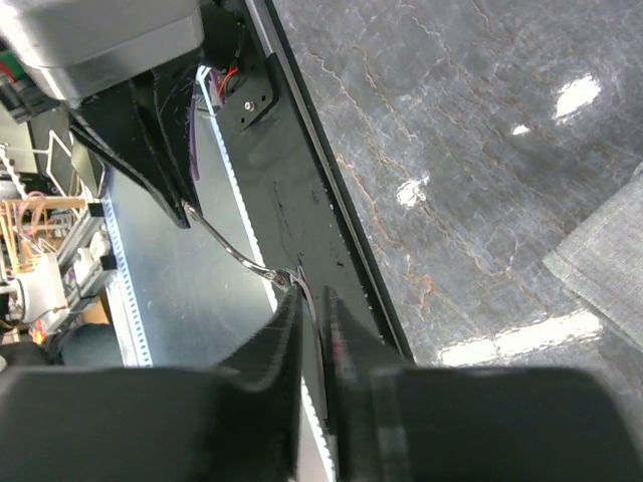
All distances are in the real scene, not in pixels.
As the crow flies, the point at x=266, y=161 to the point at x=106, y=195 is 17.9 inches.
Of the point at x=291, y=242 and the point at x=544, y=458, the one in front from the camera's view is the point at x=544, y=458.
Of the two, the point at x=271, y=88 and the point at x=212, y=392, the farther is the point at x=271, y=88.
